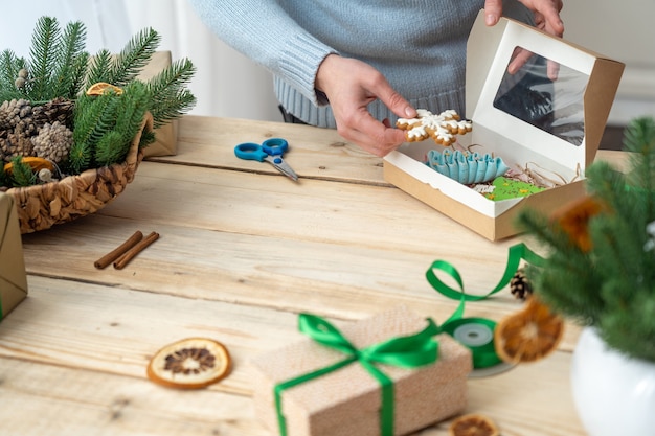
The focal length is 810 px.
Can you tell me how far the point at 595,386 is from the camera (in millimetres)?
656

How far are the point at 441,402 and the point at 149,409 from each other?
272mm

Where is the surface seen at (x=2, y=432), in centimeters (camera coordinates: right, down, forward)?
(-30, 20, 74)

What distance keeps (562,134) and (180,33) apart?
1200 mm

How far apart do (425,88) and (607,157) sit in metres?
0.38

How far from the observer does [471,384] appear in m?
0.79

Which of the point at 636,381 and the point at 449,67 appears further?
the point at 449,67

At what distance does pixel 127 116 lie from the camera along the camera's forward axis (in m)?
1.05

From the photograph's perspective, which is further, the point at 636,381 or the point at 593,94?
the point at 593,94

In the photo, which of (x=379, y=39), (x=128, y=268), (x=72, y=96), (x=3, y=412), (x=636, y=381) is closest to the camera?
(x=636, y=381)

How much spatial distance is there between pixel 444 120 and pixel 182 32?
1.09m

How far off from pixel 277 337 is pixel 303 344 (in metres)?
0.13

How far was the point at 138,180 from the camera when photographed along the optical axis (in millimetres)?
1278

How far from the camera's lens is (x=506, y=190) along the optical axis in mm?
1195

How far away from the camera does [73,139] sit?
107cm

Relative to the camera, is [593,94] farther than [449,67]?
No

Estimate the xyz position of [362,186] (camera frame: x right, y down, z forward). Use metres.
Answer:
(0.05, -0.05, 1.24)

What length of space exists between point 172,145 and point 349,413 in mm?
775

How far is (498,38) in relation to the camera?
131cm

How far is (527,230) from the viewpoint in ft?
2.10

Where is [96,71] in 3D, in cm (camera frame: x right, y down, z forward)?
(-34, -22, 121)

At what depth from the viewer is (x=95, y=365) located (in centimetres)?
83

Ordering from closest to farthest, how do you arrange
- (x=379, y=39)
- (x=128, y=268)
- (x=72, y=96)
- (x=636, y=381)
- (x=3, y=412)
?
(x=636, y=381)
(x=3, y=412)
(x=128, y=268)
(x=72, y=96)
(x=379, y=39)
